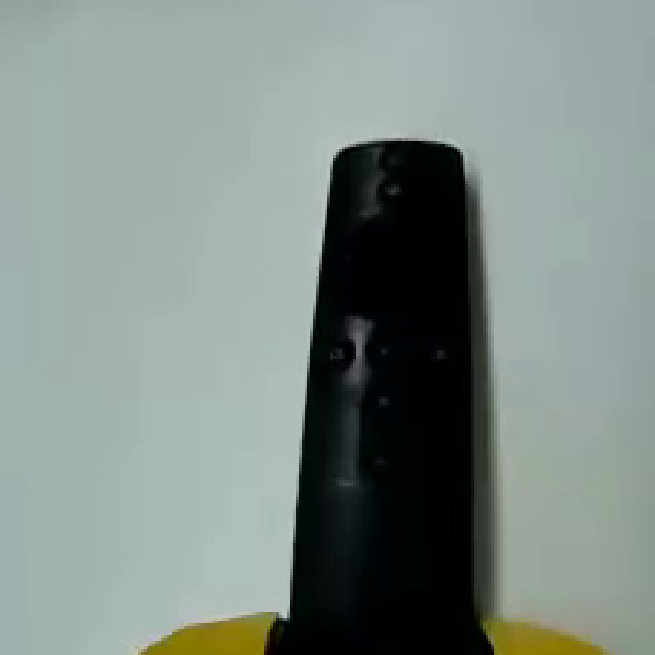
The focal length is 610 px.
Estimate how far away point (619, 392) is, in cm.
14.5
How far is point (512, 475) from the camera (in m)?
0.142
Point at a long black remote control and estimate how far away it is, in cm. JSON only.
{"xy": [377, 642], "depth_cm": 10.1}
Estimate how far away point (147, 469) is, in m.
0.161
